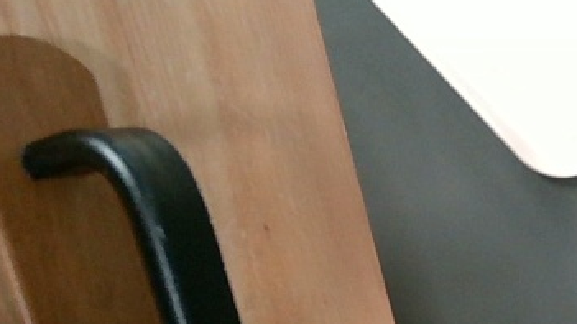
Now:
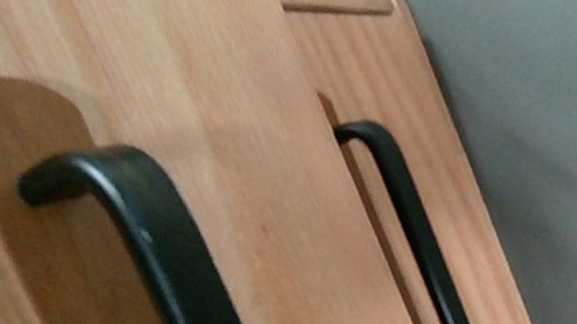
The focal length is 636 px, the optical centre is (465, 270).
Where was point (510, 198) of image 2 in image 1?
hidden
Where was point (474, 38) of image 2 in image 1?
hidden
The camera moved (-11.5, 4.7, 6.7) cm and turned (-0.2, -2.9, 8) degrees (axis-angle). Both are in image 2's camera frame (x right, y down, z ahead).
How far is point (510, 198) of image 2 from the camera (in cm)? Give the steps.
Same point in image 1: hidden, so can't triangulate
Depth ≈ 38.8 cm
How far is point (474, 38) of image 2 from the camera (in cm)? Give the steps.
Same point in image 1: hidden, so can't triangulate
Depth ≈ 36.8 cm
